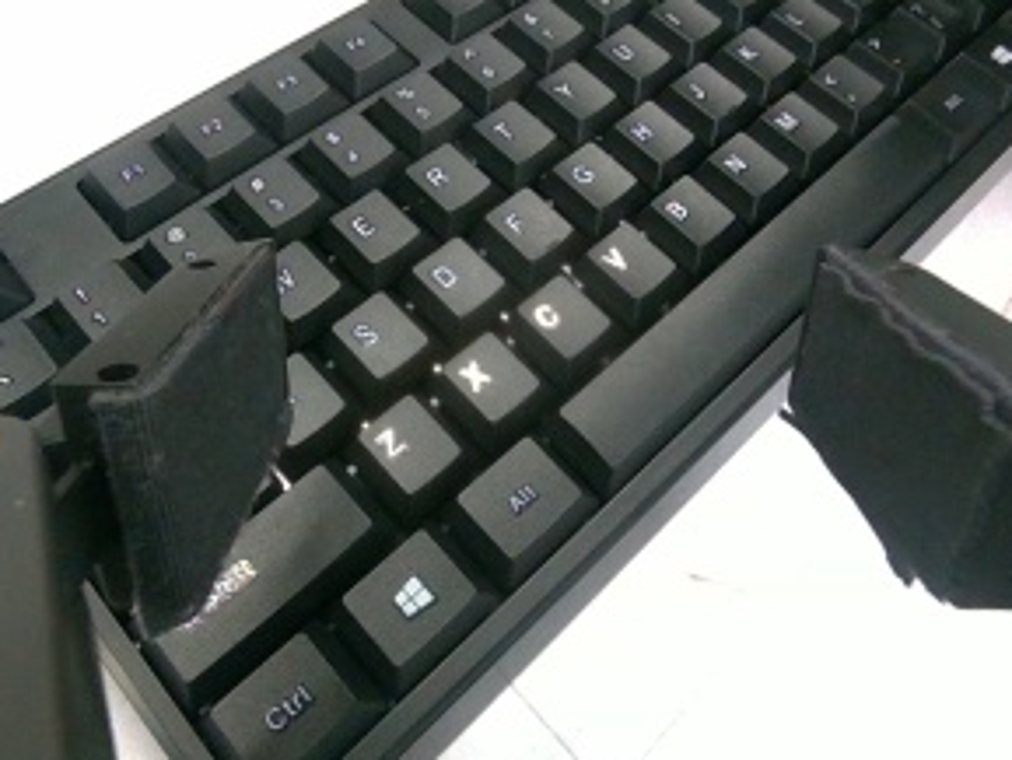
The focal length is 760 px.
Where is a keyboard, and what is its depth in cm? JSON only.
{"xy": [548, 162], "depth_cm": 16.1}
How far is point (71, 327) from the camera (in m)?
0.136
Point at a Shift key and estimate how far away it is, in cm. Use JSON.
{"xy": [306, 548], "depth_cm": 12.1}
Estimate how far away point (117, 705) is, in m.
0.124
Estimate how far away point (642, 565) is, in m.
0.141
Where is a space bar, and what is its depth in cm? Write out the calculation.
Position in the image: (663, 380)
Endpoints: (726, 268), (782, 326)
Apparent size = sqrt((782 - 726)^2 + (326 - 268)^2) = 81 px
Physical size: about 1.6 cm
Distance from the camera = focal length * physical size / apparent size = 760 * 1.6 / 81 = 15.0 cm
